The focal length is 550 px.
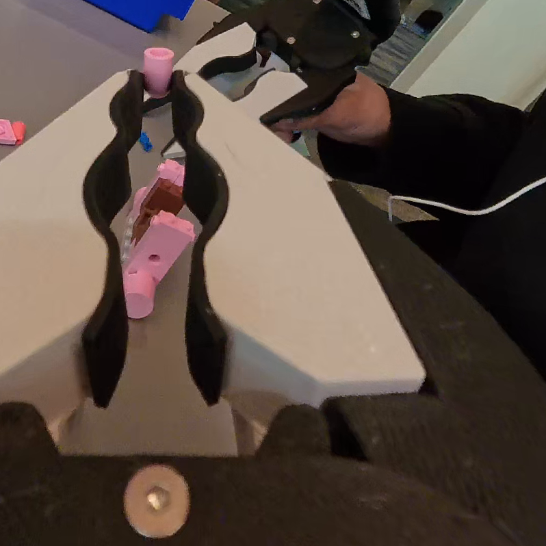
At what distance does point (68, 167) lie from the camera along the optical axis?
0.090 m

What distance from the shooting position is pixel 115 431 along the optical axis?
0.693 feet

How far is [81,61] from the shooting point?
0.354 m

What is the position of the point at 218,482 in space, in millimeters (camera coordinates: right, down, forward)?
(-6, 18, 58)

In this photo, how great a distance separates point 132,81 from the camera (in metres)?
0.114

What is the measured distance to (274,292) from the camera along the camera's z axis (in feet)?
0.260

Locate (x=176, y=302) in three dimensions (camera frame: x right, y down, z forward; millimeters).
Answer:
(-47, 12, 269)

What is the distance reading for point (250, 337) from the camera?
0.074m

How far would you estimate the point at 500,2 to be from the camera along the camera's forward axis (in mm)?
2830

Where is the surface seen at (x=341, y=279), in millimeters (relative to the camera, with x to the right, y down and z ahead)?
(9, 0, 83)

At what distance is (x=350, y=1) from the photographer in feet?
1.156

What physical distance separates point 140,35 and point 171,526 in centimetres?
45.9

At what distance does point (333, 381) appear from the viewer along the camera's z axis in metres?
0.072
